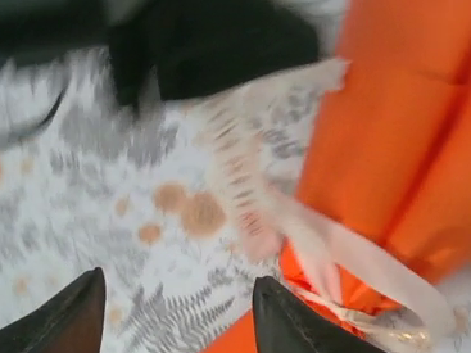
Are the gripper fingertips closer than 6 inches to the orange paper located at (x=453, y=134)?
no
